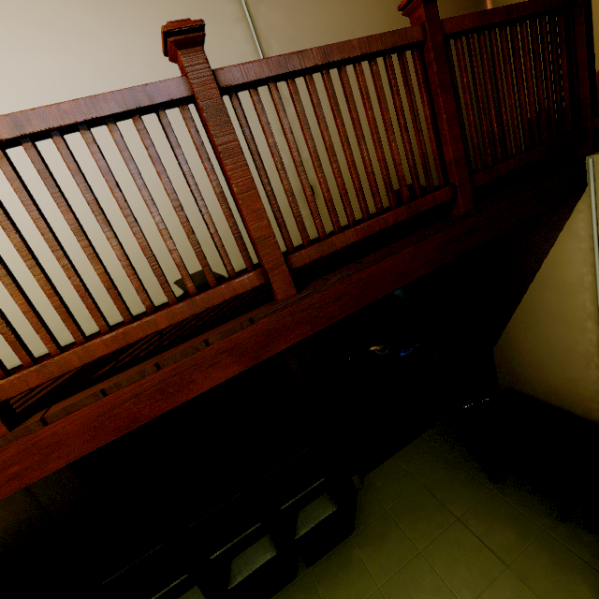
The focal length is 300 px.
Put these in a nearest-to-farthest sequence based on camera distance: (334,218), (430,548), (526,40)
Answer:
(334,218)
(526,40)
(430,548)

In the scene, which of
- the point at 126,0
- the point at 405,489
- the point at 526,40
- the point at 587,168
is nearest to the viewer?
the point at 526,40

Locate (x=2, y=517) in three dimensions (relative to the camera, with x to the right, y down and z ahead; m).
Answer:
(-2.31, 1.69, 2.33)

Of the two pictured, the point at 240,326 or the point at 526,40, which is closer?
the point at 240,326

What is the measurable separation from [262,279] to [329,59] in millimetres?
979

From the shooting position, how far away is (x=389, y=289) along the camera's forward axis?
155cm

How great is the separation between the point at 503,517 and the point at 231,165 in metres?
3.85

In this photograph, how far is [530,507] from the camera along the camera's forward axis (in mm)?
2881

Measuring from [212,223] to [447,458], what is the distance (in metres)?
3.93

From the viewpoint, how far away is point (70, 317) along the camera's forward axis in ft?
3.56

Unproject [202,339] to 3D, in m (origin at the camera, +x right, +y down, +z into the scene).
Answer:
(-0.40, 0.17, 1.25)

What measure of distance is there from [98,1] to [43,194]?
1399 mm

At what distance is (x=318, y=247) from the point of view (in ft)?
4.54

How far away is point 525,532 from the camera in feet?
8.94

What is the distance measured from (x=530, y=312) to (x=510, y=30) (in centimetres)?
220

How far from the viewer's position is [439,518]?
3.07 meters

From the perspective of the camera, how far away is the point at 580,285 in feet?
7.66

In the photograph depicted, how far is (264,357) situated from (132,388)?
532mm

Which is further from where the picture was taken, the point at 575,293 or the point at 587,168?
the point at 575,293

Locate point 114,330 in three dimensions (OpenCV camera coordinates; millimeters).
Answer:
(-706, 120, 1144)

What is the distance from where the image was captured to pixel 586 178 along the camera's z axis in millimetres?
2023

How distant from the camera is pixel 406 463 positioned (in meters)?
3.76

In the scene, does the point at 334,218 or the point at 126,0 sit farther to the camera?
the point at 126,0
